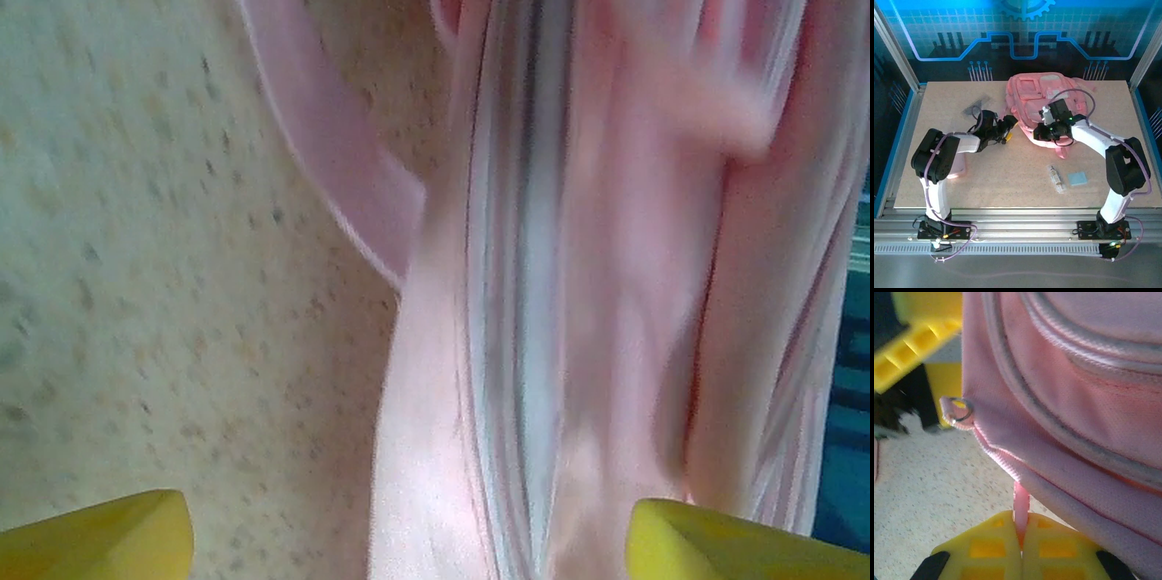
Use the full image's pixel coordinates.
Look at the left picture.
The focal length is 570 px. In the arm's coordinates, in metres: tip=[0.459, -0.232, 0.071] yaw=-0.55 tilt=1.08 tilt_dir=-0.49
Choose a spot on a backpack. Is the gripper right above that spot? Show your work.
Backpack: at (576, 347)
Spot straight below the gripper: (172, 431)
Gap right in the picture ≈ 0.039 m
Gap up in the picture ≈ 0.018 m
Picture right, in the arm's axes = (cos(yaw), sin(yaw)) = (cos(-0.55), sin(-0.55)) = (0.853, -0.523)
Picture up, in the arm's axes = (-sin(yaw), cos(yaw)) = (0.523, 0.853)
Move = gap right × picture right + gap up × picture up = 0.039 × (0.853, -0.523) + 0.018 × (0.523, 0.853) = (0.043, -0.005) m
Goal = tip + move = (0.459, -0.232) + (0.043, -0.005) = (0.502, -0.237) m
Length of the move = √(0.043² + (-0.005)²) = 0.043 m
Lined up (within 0.02 m)? 0.043 ≥ 0.02, so no
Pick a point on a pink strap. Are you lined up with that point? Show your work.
Pink strap: at (343, 185)
Spot straight below the gripper: (172, 431)
Gap right in the picture ≈ 0.058 m
Gap up in the picture ≈ 0.040 m
Picture right, in the arm's axes = (cos(yaw), sin(yaw)) = (cos(-0.55), sin(-0.55)) = (0.853, -0.523)
Picture up, in the arm's axes = (-sin(yaw), cos(yaw)) = (0.523, 0.853)
Move = gap right × picture right + gap up × picture up = 0.058 × (0.853, -0.523) + 0.040 × (0.523, 0.853) = (0.070, 0.004) m
Goal = tip + move = (0.459, -0.232) + (0.070, 0.004) = (0.529, -0.228) m
Length of the move = √(0.070² + 0.004²) = 0.070 m
Lined up (within 0.02 m)? 0.070 ≥ 0.02, so no
